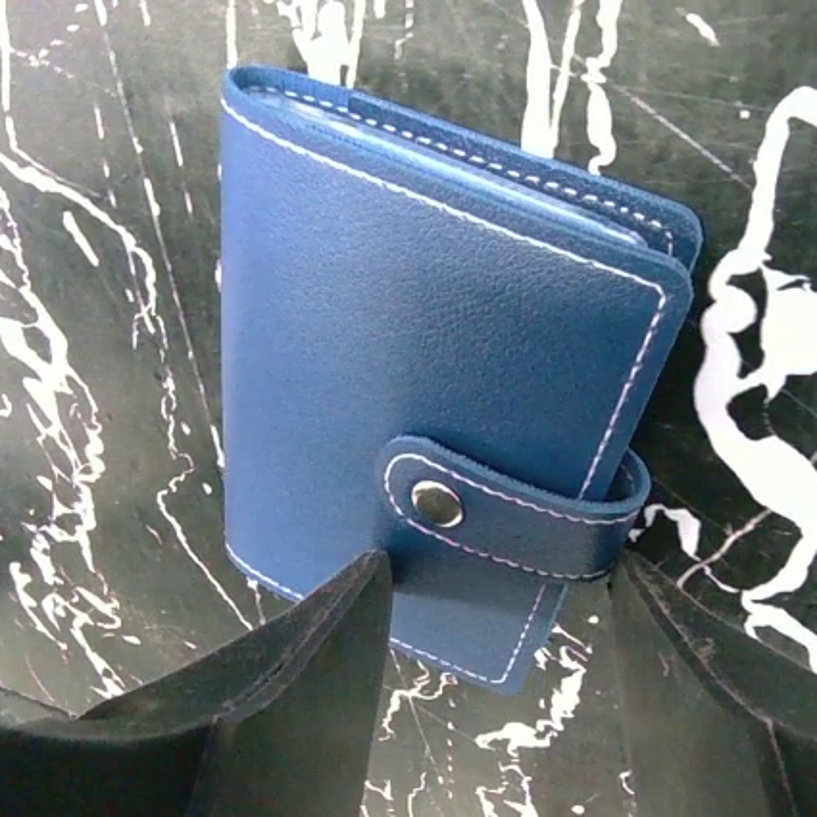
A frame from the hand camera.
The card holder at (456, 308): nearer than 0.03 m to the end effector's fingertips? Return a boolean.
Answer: false
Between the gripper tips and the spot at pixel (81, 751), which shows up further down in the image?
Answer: the spot at pixel (81, 751)
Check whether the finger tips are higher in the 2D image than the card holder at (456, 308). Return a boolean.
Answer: false
